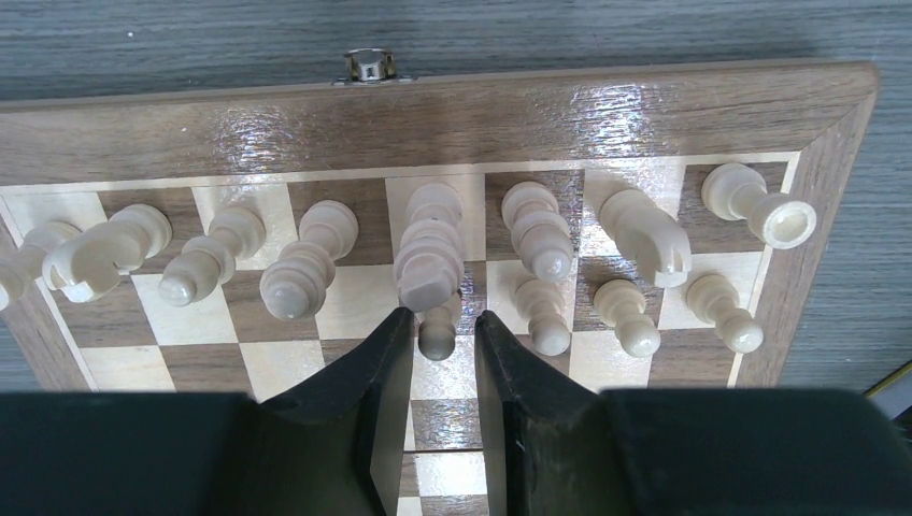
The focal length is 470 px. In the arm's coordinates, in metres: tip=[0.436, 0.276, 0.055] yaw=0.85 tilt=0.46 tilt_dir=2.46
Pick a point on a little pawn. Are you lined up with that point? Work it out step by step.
Little pawn: at (437, 333)
Spot straight below the gripper: (441, 320)
Offset right in the picture ≈ -0.001 m
Offset up in the picture ≈ 0.002 m
Picture right, in the arm's axes = (cos(yaw), sin(yaw)) = (cos(0.85), sin(0.85)) = (0.660, 0.751)
Picture up, in the arm's axes = (-sin(yaw), cos(yaw)) = (-0.751, 0.660)
Move = offset right * picture right + offset up * picture up = -0.001 * (0.660, 0.751) + 0.002 * (-0.751, 0.660) = (-0.002, 0.001) m
New position = tip + move = (0.436, 0.276) + (-0.002, 0.001) = (0.434, 0.277) m
Distance to move = sqrt((-0.002)^2 + 0.001^2) = 0.002 m
Lined up (within 0.02 m)? 0.002 < 0.02, so yes
